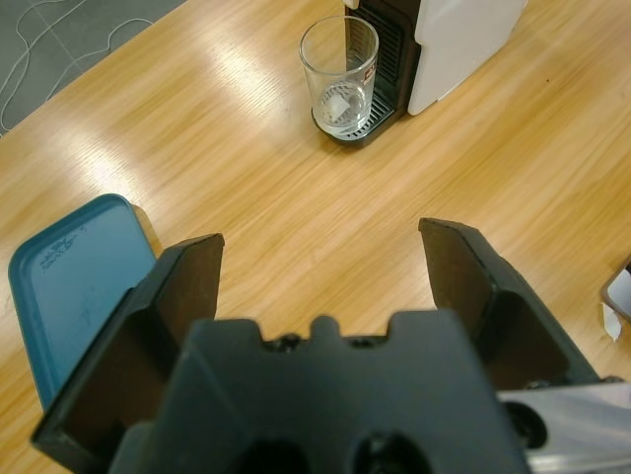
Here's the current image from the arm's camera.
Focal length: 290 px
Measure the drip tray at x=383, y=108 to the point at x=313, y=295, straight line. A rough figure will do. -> 23 centimetres
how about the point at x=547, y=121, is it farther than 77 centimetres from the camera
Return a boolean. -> false
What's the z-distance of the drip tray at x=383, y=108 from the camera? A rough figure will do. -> 34 centimetres
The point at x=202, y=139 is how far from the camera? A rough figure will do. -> 38 centimetres
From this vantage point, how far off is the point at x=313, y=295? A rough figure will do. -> 31 centimetres
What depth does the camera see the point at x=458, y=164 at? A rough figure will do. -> 34 centimetres
